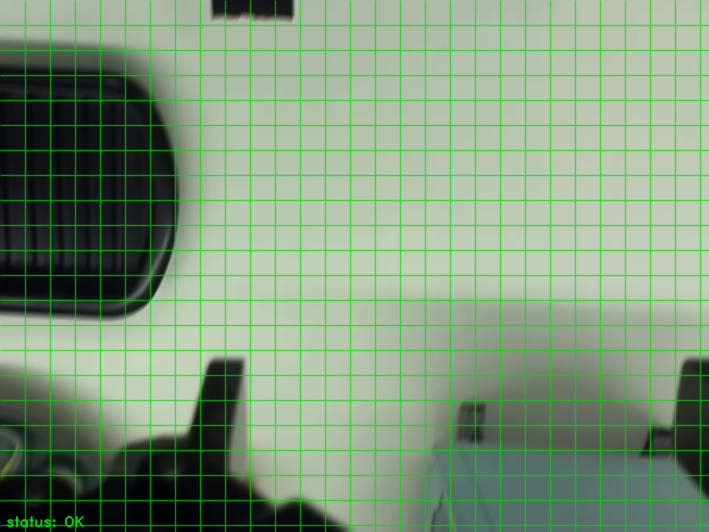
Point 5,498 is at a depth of 10 centimetres.
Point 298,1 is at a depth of 48 centimetres.
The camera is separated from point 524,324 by 54 centimetres.
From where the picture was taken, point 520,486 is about 48 centimetres away.
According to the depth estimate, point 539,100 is 51 centimetres from the camera.
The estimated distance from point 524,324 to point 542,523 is 14 centimetres.
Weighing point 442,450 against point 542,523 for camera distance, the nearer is point 542,523.
